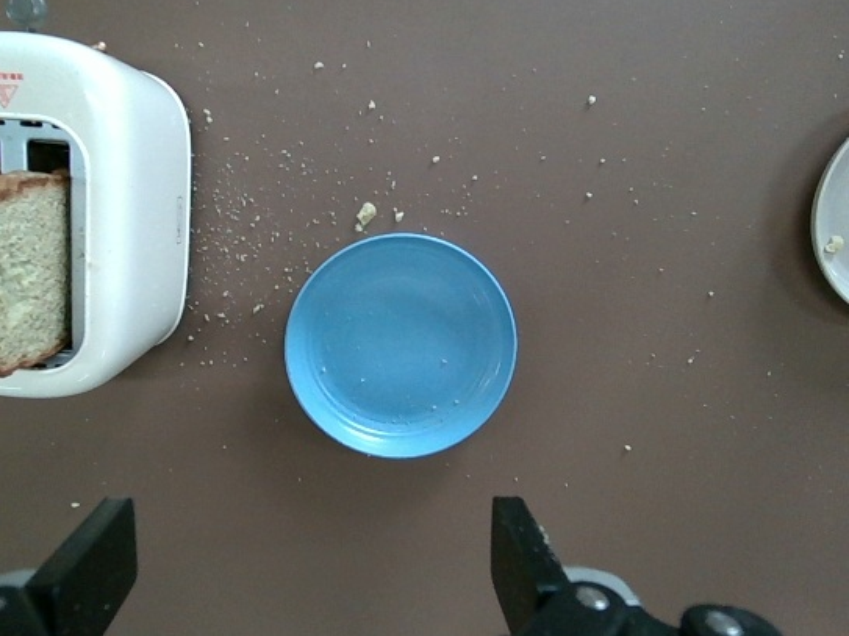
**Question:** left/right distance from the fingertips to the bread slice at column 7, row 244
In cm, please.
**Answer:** Left: 16.9 cm.

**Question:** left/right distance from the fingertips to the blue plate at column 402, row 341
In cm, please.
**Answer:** Right: 5.2 cm.

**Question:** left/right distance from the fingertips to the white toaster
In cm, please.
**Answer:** Left: 17.3 cm.

